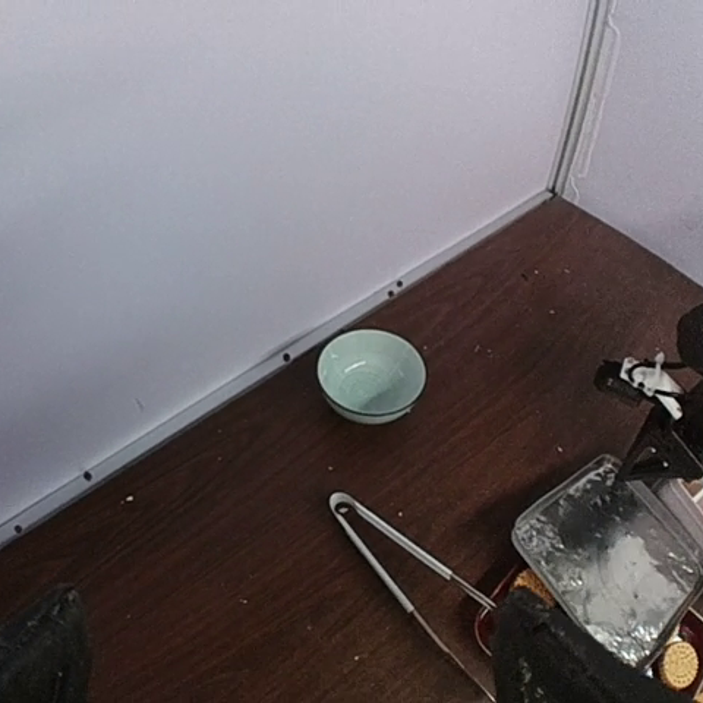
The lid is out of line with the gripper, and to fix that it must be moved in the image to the left.
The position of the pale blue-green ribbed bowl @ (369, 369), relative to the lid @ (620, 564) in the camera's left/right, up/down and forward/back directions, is 224 millimeters to the left, 183 millimeters up and 163 millimeters forward.
